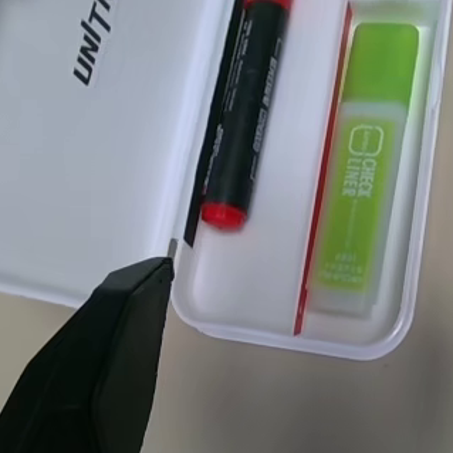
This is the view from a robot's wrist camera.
Q1. If x were measured leftward from the right edge, which of the green highlighter near (x=372, y=112) and the image centre would have the higher x, the centre or the object?
A1. the centre

Q2. After rotating the image a quarter turn to the right, would the green highlighter near (x=372, y=112) sit above or below the marker near (x=256, y=61)?
A2. below

